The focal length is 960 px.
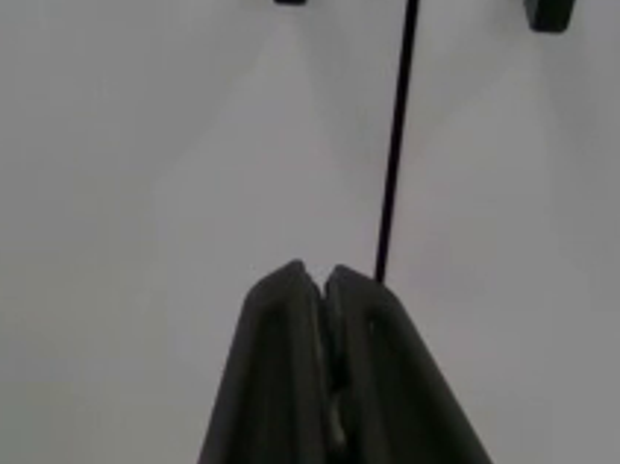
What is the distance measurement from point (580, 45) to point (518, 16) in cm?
2.2

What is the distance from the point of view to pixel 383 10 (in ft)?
0.998

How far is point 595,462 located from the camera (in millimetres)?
448

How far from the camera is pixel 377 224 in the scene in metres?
0.364

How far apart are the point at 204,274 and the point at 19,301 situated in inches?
3.35

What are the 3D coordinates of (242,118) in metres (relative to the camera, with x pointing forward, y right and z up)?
(0.333, -0.024, 0.038)

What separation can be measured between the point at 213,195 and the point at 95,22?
7.9 cm

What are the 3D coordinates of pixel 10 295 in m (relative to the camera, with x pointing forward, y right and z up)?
(0.404, -0.129, -0.027)

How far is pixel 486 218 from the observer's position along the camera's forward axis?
353 mm

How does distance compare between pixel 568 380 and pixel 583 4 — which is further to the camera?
pixel 568 380

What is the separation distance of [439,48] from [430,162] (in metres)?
0.045

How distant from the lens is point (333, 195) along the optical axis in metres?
0.355

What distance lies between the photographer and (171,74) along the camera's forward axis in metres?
0.323

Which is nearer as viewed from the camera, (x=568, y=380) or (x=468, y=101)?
(x=468, y=101)

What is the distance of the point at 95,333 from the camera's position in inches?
16.38

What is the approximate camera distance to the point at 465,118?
324 mm

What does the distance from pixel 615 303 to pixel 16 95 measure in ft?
0.778

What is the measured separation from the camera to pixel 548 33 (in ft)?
0.992

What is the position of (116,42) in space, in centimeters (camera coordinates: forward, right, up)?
(31.6, -6.4, 6.1)

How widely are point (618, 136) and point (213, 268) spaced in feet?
0.522

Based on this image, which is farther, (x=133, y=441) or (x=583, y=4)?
(x=133, y=441)
